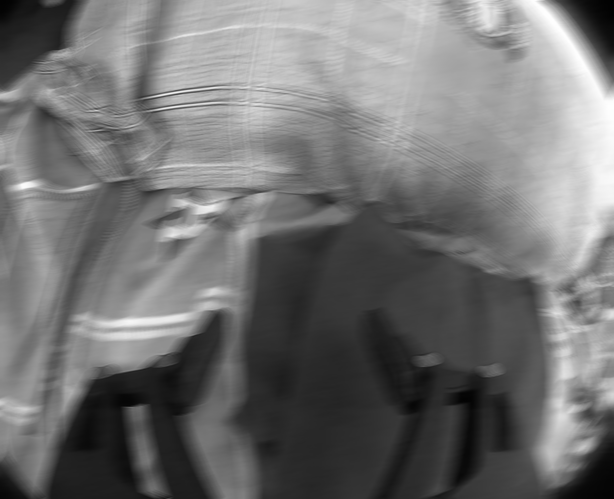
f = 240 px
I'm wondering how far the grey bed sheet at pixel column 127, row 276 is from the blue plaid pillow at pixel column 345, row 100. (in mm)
about 249 millimeters
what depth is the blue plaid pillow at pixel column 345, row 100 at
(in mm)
about 180 millimeters
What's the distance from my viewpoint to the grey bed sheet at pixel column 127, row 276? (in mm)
about 167 millimeters
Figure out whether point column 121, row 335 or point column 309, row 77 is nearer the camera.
point column 121, row 335
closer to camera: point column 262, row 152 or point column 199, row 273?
point column 199, row 273
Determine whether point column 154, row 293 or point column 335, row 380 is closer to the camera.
point column 335, row 380
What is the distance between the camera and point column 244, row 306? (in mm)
about 173 millimeters
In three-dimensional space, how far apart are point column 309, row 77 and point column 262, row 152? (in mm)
about 87 millimeters
